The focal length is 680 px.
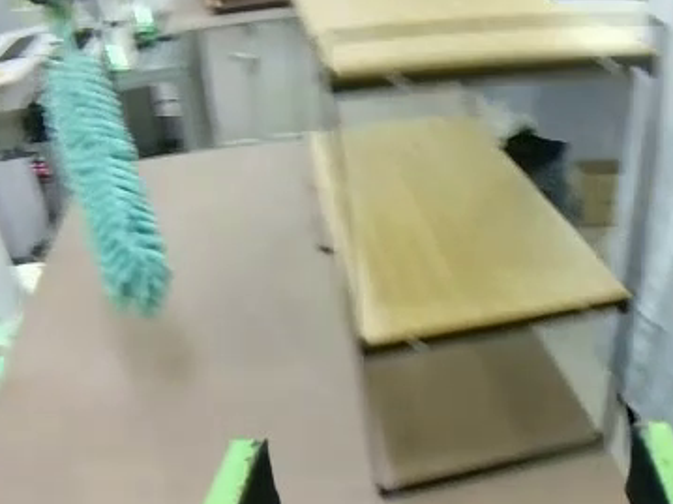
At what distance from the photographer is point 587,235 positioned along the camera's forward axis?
96.40 inches

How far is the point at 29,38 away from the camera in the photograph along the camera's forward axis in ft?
8.440

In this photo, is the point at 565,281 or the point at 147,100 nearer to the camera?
the point at 565,281

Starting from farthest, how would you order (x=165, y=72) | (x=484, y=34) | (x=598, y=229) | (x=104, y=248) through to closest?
(x=598, y=229)
(x=165, y=72)
(x=104, y=248)
(x=484, y=34)

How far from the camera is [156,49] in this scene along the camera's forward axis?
245.4cm

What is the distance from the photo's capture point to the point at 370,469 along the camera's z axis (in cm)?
55.9

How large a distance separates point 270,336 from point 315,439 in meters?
0.165

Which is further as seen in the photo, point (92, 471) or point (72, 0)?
point (72, 0)

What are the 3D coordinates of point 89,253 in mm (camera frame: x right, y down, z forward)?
(-352, 2, 915)

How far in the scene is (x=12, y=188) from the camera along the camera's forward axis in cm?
247.1

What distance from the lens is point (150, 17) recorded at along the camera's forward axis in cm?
267.0

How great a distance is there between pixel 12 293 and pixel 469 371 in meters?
0.784

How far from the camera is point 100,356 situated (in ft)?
2.365

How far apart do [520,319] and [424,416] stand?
0.186 m

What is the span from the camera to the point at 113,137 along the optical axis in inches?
25.88

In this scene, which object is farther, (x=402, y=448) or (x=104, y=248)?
(x=104, y=248)

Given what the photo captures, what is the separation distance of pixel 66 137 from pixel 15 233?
2142 mm

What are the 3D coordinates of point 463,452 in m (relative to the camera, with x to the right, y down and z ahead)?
(0.109, 0.176, 0.564)

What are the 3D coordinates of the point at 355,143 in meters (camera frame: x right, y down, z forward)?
(0.020, -0.122, 0.750)

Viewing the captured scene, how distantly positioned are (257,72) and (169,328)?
74.47 inches

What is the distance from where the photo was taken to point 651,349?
70.7 centimetres

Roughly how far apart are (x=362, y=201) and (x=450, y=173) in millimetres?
101

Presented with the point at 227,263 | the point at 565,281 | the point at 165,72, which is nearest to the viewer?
the point at 565,281
